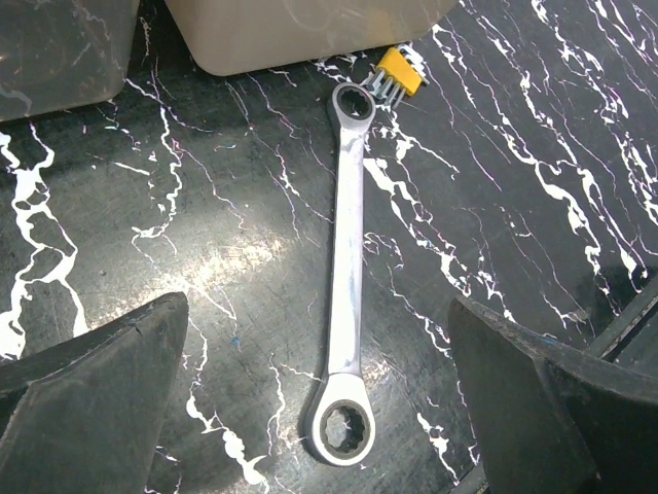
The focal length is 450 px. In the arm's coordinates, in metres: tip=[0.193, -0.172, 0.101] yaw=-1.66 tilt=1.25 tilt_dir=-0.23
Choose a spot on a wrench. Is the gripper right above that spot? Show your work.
Wrench: at (341, 395)
Spot straight below the gripper: (248, 341)
Error right in the image ≈ 0.047 m
Error up in the image ≈ -0.027 m
Image right, in the arm's axes = (cos(yaw), sin(yaw)) = (cos(-1.66), sin(-1.66)) = (-0.089, -0.996)
Image up, in the arm's axes = (-sin(yaw), cos(yaw)) = (0.996, -0.089)
Move = error right × image right + error up × image up = 0.047 × (-0.089, -0.996) + (-0.027) × (0.996, -0.089) = (-0.031, -0.044) m
Target = tip + move = (0.193, -0.172) + (-0.031, -0.044) = (0.162, -0.216) m
Distance to move = √((-0.031)² + (-0.044)²) = 0.054 m
Lined up (within 0.02 m)? 0.054 ≥ 0.02, so no
